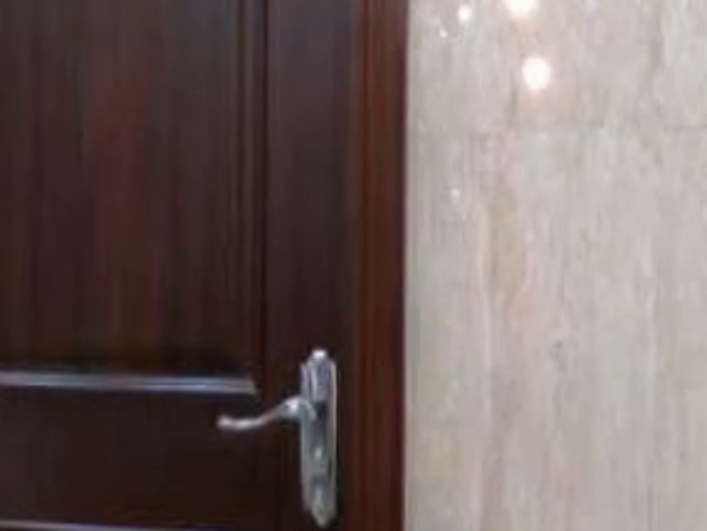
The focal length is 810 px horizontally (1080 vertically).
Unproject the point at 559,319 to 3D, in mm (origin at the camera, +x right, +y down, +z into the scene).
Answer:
(193, 37, 726)

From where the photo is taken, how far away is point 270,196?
35.42 inches

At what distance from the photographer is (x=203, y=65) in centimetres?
92.6

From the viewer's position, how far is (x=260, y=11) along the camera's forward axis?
91.0cm

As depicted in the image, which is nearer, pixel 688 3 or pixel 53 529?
pixel 688 3

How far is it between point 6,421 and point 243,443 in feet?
0.966

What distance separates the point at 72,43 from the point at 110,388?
0.976 feet

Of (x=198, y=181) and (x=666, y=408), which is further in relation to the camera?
(x=198, y=181)

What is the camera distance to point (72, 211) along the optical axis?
0.961 m

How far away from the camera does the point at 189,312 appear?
92.0cm

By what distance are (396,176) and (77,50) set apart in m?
0.428

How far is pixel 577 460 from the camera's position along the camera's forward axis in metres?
0.716

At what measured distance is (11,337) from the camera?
97.5 centimetres

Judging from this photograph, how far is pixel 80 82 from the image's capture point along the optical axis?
964mm

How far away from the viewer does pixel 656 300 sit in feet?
2.316

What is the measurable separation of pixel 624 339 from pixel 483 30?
9.95 inches

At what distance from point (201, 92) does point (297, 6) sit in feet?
0.425

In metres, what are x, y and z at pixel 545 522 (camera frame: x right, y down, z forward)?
(0.180, 0.179, 0.721)

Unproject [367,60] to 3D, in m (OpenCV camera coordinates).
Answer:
(0.016, -0.142, 0.767)

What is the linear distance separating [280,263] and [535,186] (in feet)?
0.971

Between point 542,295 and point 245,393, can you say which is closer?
point 542,295
